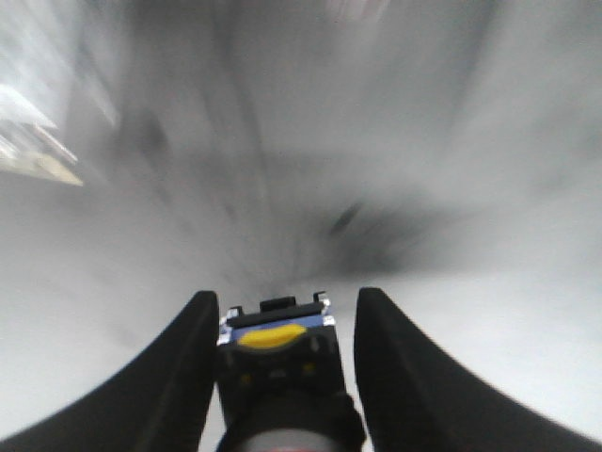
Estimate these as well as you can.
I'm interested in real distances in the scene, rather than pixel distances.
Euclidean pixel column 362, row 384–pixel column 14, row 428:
6.1 in.
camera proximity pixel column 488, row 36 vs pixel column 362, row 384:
Pixel column 362, row 384.
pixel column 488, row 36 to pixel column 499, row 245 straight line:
3.1 in.
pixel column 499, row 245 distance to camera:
7.0 in.
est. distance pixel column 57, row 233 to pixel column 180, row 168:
2.2 in.
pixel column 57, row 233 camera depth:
7.4 in.
